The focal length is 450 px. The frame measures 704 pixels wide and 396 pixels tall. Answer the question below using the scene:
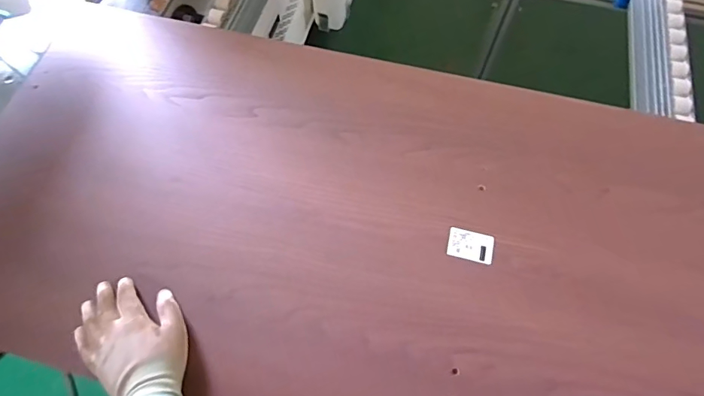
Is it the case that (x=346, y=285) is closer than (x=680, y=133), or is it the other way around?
(x=346, y=285)

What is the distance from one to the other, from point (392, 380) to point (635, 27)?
0.85m

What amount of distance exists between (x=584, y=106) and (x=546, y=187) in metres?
0.16

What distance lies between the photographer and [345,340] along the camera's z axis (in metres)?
0.58

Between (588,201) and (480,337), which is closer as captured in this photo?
(480,337)

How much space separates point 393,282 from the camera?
61.0 centimetres

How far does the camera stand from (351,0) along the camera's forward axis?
5.611 feet

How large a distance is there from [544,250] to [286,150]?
0.39 m

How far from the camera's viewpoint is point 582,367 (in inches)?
22.84

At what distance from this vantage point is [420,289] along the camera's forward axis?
0.60 metres

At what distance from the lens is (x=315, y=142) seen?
684 mm

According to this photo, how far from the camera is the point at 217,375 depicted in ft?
1.81

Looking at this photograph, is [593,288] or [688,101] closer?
[593,288]

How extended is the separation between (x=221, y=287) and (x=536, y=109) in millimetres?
529

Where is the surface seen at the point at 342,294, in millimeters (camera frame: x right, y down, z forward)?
(-13, 126, 600)

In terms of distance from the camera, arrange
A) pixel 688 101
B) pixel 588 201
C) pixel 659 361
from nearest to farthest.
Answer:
1. pixel 659 361
2. pixel 588 201
3. pixel 688 101

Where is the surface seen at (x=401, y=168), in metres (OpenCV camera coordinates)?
(0.073, -0.045, 0.670)

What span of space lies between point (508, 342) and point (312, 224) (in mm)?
299

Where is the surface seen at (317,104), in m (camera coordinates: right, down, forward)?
(-0.055, -0.150, 0.711)

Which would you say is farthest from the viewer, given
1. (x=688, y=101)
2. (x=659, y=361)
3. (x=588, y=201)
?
(x=688, y=101)

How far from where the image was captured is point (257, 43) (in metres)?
0.77

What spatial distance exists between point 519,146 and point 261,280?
41.9 cm

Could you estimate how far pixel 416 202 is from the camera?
0.65 m
